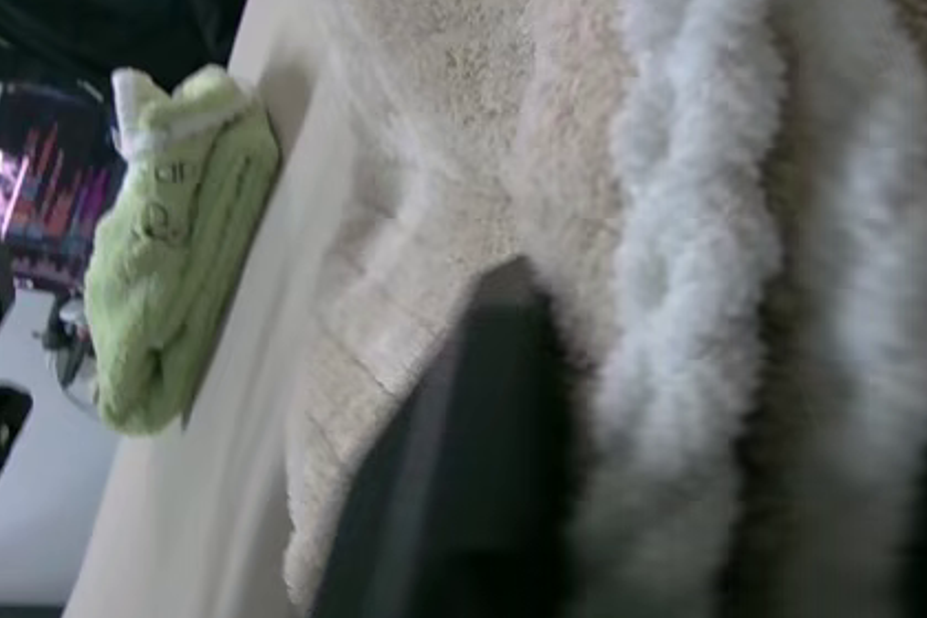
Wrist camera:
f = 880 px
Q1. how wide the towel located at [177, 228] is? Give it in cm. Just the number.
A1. 7

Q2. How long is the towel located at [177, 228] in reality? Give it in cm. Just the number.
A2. 16

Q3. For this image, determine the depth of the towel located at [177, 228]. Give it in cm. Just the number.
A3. 38

